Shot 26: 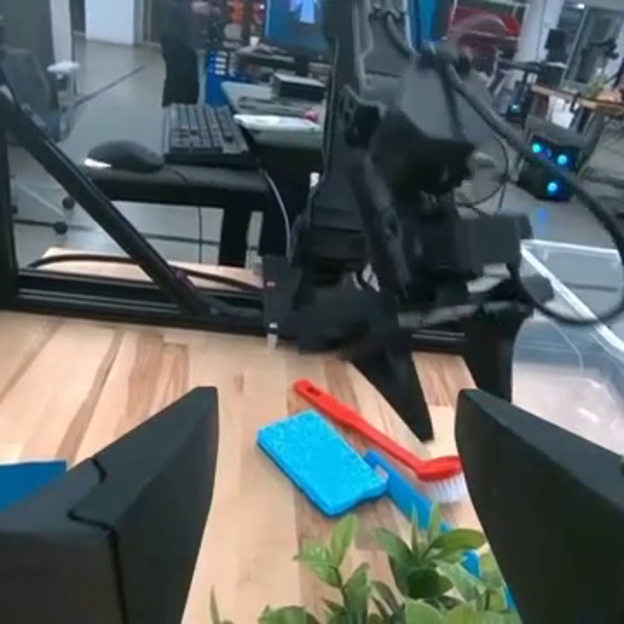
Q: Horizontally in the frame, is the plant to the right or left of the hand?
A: right
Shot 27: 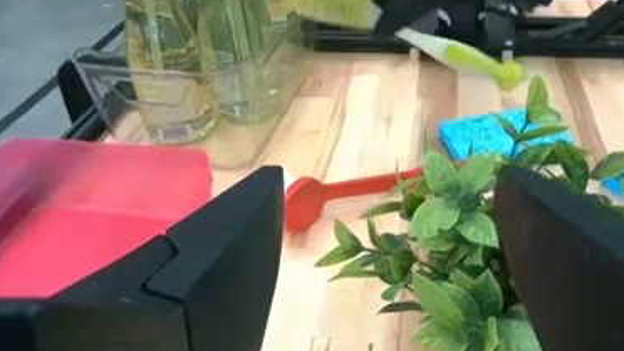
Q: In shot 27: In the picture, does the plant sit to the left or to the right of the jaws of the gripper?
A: right
